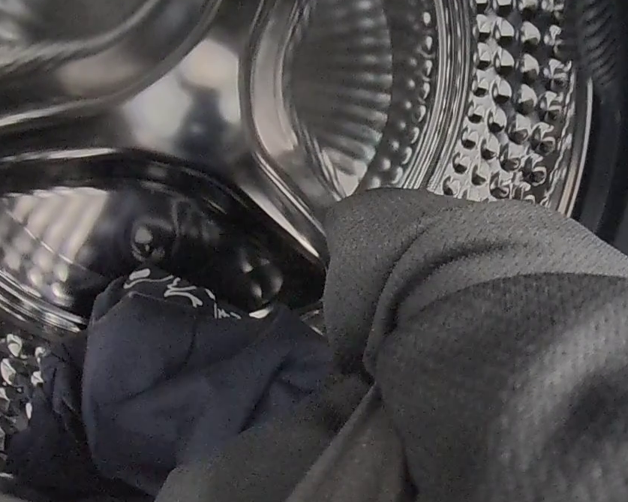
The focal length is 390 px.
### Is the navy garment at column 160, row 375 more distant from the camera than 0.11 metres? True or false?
true

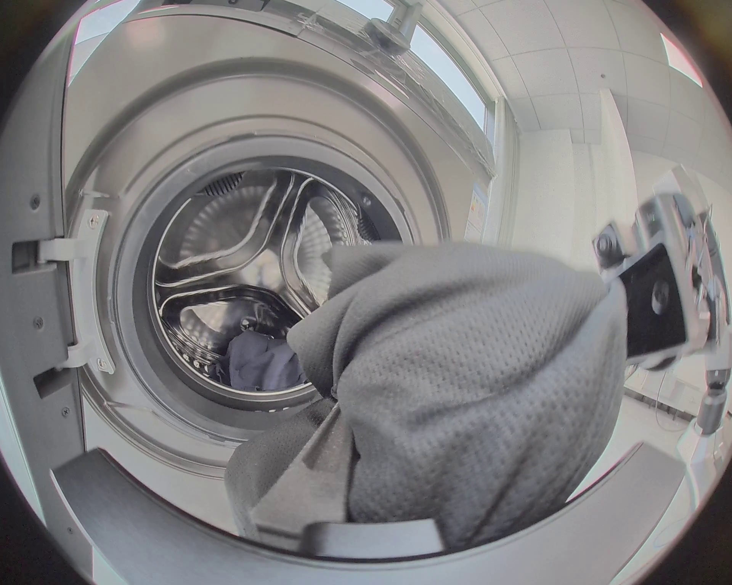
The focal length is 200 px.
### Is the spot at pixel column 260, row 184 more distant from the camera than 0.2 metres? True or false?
true

